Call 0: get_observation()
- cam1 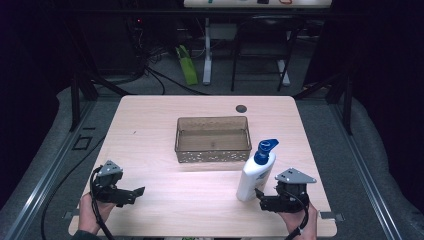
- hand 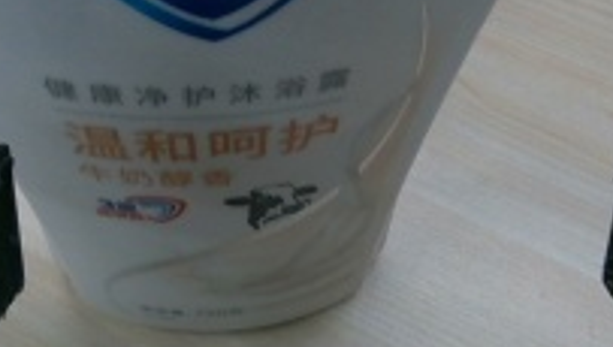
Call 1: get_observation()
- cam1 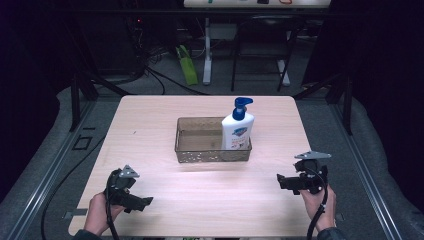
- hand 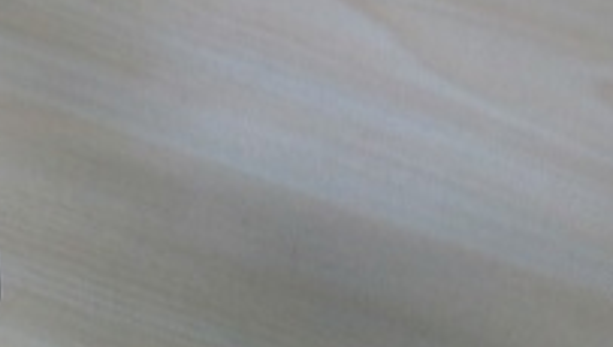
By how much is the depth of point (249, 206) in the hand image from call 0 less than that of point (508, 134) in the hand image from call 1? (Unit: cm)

7.5 centimetres

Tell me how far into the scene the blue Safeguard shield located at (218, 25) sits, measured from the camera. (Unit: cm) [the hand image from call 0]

9.0 centimetres

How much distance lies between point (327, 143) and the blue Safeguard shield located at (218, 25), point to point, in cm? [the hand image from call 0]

4.0 centimetres

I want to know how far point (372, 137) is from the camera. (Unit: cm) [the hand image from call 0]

12.8 centimetres

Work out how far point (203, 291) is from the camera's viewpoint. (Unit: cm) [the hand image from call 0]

16.9 centimetres

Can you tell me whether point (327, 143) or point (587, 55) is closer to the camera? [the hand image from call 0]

point (327, 143)

